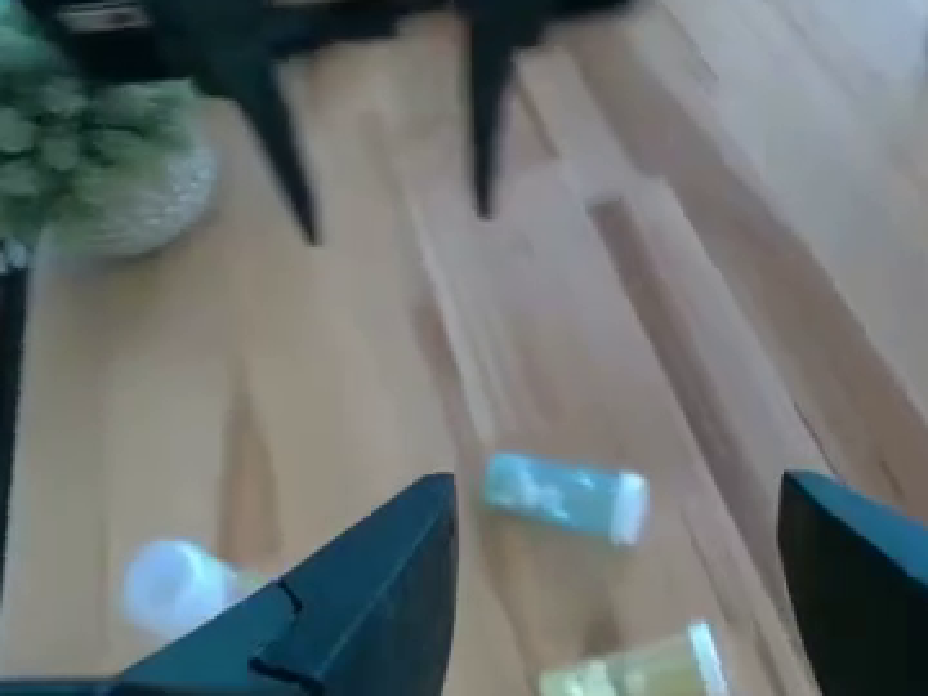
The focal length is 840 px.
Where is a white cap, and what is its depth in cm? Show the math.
Pixel: (179, 581)
Opposite edges: (125, 589), (233, 589)
Apparent span = 233 - 125 = 108 px
Actual span ≈ 3.6 cm
Depth = focal length × actual span / apparent span = 840 × 3.6 / 108 = 28.0 cm
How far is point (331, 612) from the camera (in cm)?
6.7
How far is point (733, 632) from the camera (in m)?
0.309
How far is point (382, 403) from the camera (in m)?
0.393
